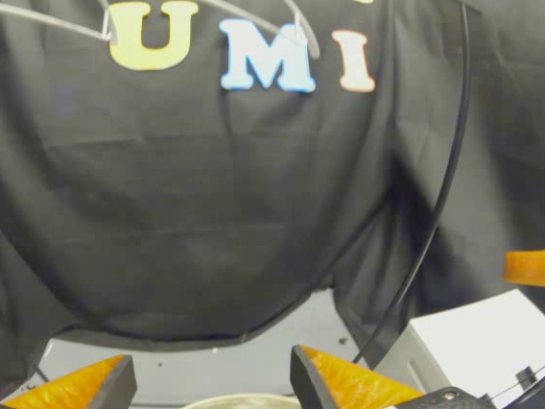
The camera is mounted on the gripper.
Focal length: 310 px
If you measured from the camera, would the spot at pixel <329, 180> or the spot at pixel <155, 41> be closer?
Options: the spot at pixel <155, 41> | the spot at pixel <329, 180>
Answer: the spot at pixel <155, 41>
What's the distance to the spot at pixel <153, 284> from the camera position?
Options: 313 millimeters | 1017 millimeters | 564 millimeters
Answer: 1017 millimeters
I'd like to know which is nearer the camera: the spot at pixel <346, 337> or the spot at pixel <257, 135>.
Options: the spot at pixel <346, 337> | the spot at pixel <257, 135>
Answer: the spot at pixel <257, 135>
Say the depth of the spot at pixel <405, 308>.
Options: 1130 millimeters | 523 millimeters
Answer: 1130 millimeters
Report the depth value at the spot at pixel <336, 166>.
Options: 1187 millimeters | 1873 millimeters
Answer: 1187 millimeters
